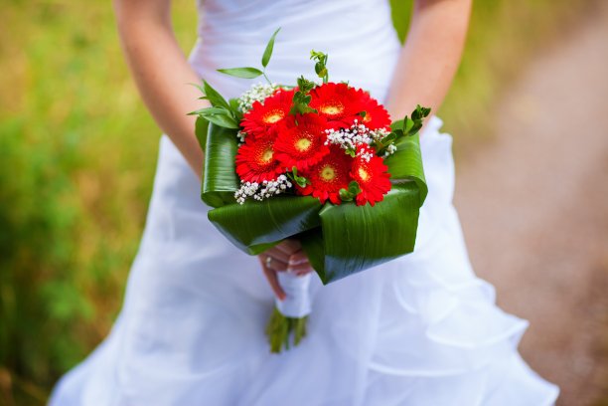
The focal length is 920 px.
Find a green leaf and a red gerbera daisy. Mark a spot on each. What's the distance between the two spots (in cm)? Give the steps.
Green leaf: pixel (265, 221), depth: about 109.7 cm
Red gerbera daisy: pixel (370, 177), depth: about 107.1 cm
Difference in the image plane: about 13.4 cm
Depth difference = 109.7 - 107.1 = 2.6 cm
Total distance = sqrt(difference in the image plane^2 + depth difference^2) = sqrt(13.4^2 + 2.6^2) = 13.6 cm
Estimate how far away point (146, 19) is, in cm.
128.8
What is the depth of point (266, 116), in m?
1.104
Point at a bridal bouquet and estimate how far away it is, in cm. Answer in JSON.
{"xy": [311, 179], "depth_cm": 107.4}
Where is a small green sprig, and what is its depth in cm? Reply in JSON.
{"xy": [254, 70], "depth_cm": 113.6}
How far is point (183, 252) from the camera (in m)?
1.422
